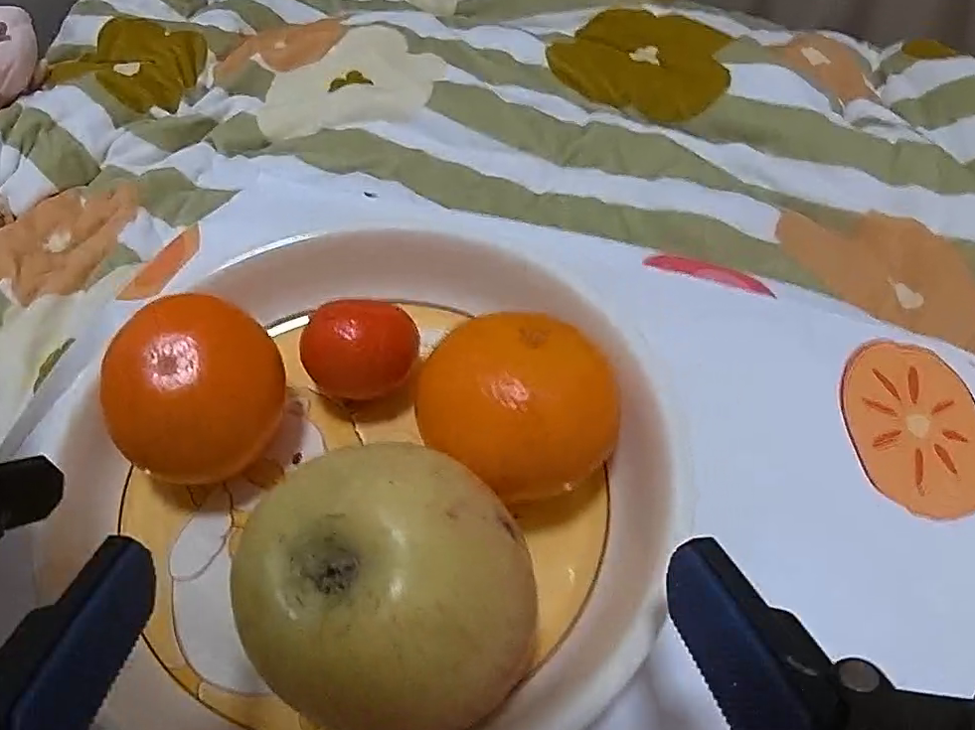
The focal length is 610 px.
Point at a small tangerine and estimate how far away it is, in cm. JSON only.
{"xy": [359, 350], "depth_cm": 18.9}
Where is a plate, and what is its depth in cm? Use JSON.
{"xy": [652, 447], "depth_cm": 16.0}
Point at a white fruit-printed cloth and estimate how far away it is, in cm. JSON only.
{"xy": [801, 407], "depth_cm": 19.1}
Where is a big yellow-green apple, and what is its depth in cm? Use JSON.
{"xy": [389, 591], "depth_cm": 10.9}
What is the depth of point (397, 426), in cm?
20.3
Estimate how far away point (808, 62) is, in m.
0.679
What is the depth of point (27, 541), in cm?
19.2
